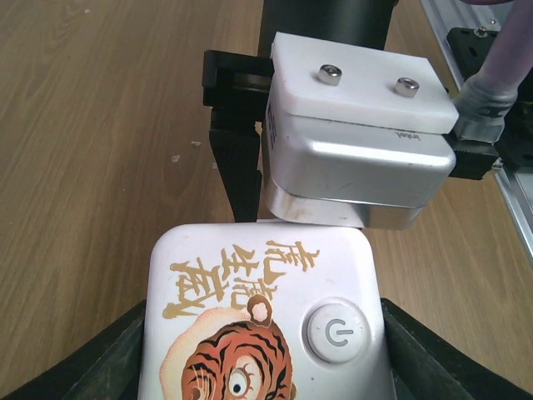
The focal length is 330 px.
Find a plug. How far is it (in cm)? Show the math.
Position in the image: (250, 275)
Opposite edges: (146, 310), (381, 310)
Span in pixels = 381 - 146 = 235 px
Real span ≈ 5.5 cm
Distance = focal length · real span / span in pixels = 330 · 5.5 / 235 = 7.7 cm
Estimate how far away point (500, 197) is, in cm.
26.9
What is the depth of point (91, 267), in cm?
20.9
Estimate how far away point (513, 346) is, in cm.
20.9
